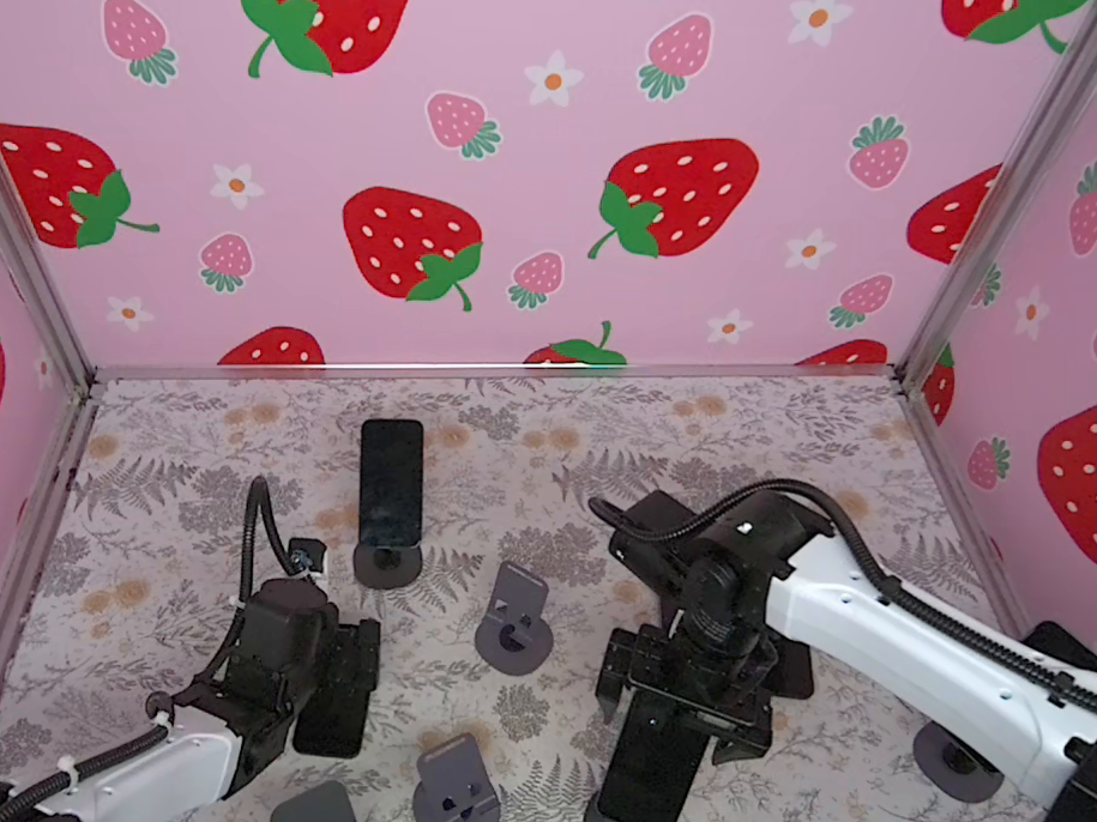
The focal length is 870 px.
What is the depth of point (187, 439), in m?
1.159
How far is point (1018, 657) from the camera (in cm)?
46.9
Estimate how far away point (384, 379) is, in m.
1.231
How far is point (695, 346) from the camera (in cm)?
125.1
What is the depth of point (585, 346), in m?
1.245
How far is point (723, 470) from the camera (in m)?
1.125
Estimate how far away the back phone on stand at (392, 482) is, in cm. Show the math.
Opposite edges: (392, 419), (392, 544)
Actual size ≈ 14.0 cm
Apparent size = 544 - 419 = 125 px
Distance = focal length * actual size / apparent size = 870 * 14.0 / 125 = 97.4 cm
